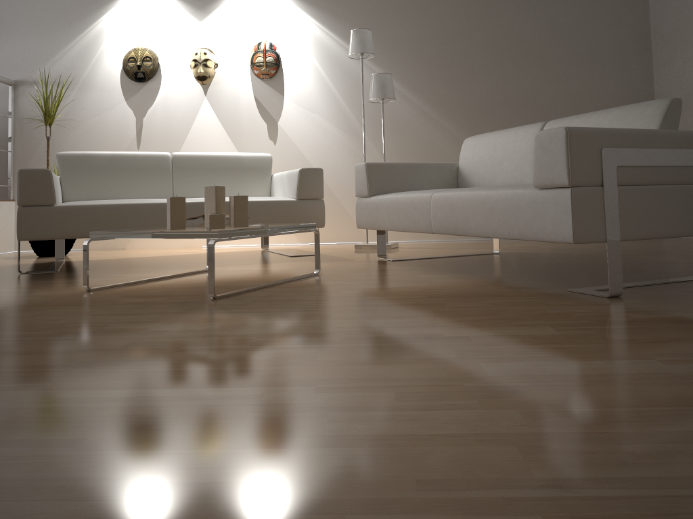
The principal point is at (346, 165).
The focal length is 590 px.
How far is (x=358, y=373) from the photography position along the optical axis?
119cm

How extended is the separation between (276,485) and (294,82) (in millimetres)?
4529

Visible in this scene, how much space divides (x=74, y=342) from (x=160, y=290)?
925mm

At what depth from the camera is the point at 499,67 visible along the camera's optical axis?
504cm

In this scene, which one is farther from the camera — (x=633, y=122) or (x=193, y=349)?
(x=633, y=122)

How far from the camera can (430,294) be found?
2166 millimetres

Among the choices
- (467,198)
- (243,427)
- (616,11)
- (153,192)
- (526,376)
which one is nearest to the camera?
(243,427)

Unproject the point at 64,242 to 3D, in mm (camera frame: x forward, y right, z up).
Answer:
(4063, -1932, -536)

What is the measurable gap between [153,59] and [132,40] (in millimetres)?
273

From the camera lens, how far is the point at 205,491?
71 cm

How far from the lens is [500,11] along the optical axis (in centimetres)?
507

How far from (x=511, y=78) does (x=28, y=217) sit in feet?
12.3

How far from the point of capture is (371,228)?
3365mm

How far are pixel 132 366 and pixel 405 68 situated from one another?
13.5 ft

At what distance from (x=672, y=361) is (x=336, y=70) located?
4.14 metres

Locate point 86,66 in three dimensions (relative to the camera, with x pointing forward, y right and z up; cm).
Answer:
(518, -227, 86)

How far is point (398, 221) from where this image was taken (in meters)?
3.04

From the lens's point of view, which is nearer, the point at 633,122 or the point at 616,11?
the point at 633,122

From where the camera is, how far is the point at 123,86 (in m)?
5.15

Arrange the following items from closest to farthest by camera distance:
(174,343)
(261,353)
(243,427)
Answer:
(243,427)
(261,353)
(174,343)

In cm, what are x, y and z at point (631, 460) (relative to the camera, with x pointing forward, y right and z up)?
(76, 37, -38)

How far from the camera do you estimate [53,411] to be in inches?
39.8

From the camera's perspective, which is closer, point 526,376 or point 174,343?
point 526,376
